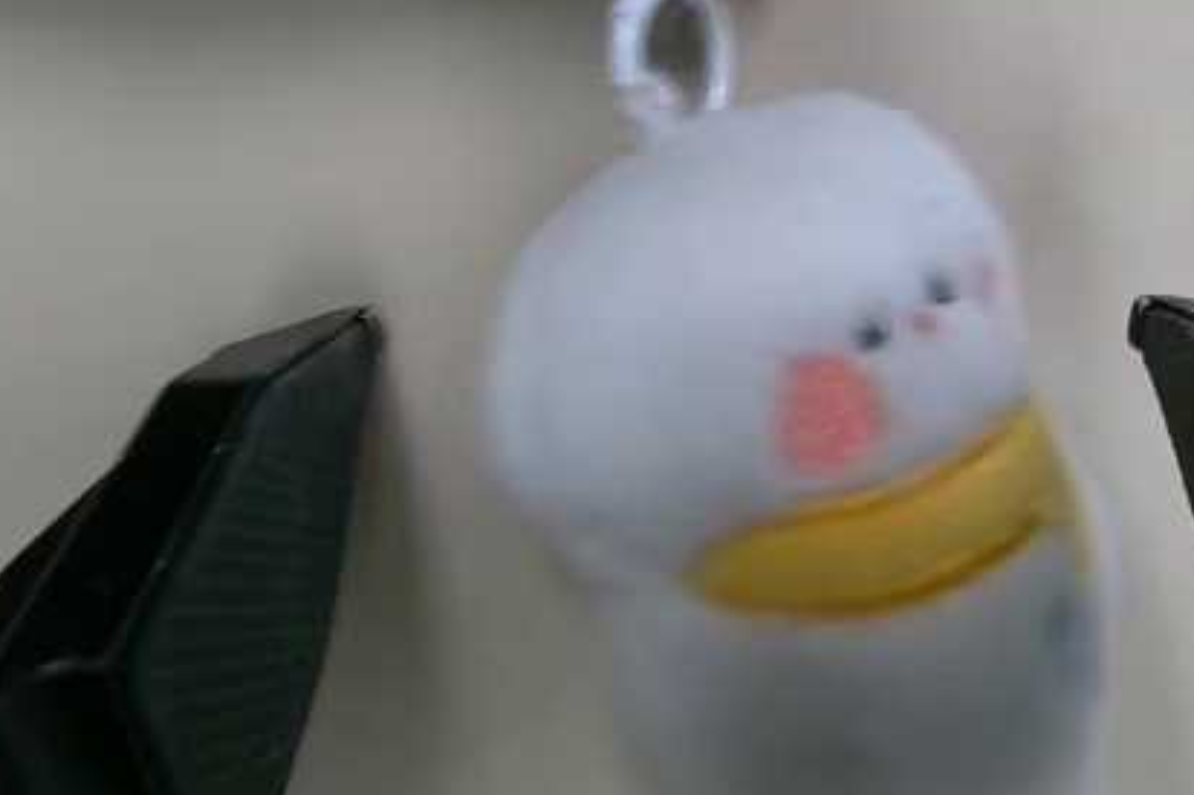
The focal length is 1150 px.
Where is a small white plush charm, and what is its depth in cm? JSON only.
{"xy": [770, 435], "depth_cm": 8.3}
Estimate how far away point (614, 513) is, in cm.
8.5
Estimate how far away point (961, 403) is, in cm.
8.9
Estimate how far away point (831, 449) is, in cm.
8.4
